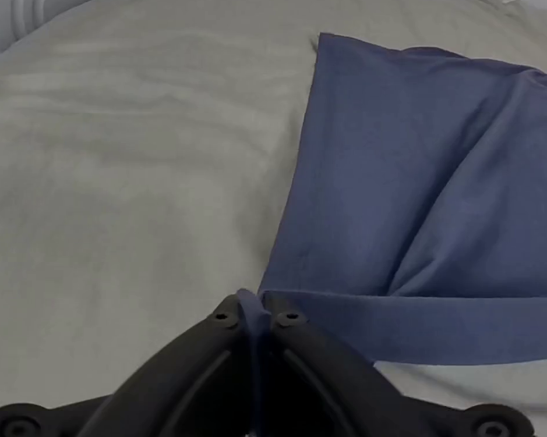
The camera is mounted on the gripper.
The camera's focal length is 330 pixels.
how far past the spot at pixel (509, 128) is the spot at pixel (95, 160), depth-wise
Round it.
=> Around 2 inches deeper.
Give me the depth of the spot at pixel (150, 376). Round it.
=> 3 inches or so.
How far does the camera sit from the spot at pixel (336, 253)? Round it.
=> Its depth is about 8 inches.
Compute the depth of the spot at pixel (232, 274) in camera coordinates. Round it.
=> It's 9 inches away.
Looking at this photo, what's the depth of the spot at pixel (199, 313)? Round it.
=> 8 inches or so.
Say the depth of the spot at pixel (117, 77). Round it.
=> It's roughly 15 inches from the lens.
